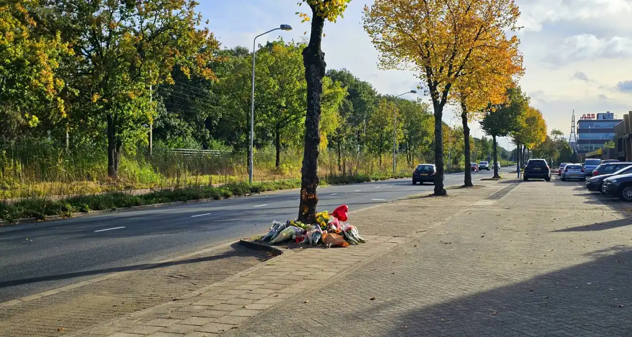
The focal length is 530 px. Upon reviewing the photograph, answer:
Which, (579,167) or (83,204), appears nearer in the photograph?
(83,204)

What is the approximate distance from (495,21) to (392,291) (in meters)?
21.1

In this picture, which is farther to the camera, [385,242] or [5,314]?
[385,242]

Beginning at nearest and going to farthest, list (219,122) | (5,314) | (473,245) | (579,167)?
(5,314)
(473,245)
(579,167)
(219,122)

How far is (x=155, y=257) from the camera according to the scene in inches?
356

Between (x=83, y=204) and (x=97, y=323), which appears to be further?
(x=83, y=204)

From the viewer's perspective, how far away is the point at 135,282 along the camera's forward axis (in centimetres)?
715

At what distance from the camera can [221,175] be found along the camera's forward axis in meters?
32.7

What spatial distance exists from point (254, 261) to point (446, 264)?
2.97 m

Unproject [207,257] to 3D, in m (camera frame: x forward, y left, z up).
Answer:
(8.77, 1.81, -1.49)

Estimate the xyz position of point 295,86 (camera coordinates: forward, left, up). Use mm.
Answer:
(39438, 1545, 6159)

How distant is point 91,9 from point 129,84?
11.8 ft

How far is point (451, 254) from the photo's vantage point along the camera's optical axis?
28.1ft

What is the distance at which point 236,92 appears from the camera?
133 feet

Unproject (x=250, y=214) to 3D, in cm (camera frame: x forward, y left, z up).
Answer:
(1602, 200, -141)

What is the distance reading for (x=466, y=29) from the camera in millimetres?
22781

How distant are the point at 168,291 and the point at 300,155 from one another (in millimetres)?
40855

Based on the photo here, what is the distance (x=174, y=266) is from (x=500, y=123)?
40331mm

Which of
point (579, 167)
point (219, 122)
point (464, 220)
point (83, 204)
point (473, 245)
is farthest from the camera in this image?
point (219, 122)

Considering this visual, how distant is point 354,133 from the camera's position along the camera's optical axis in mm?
60188

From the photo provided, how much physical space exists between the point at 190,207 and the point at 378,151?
42851 mm

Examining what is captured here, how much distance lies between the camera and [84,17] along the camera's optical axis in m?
23.6

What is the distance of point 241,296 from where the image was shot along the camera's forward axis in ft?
19.4
